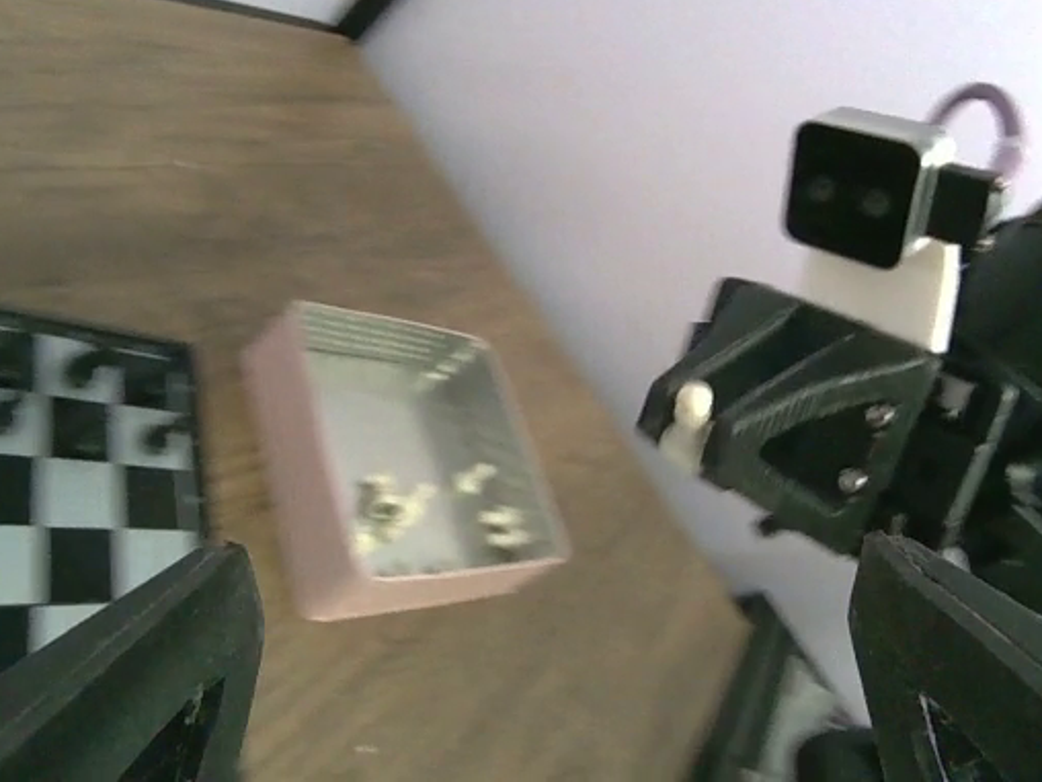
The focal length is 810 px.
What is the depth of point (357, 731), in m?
0.392
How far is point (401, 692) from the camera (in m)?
0.423
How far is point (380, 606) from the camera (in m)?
0.433
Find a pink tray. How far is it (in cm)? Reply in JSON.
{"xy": [425, 588], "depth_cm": 43.6}
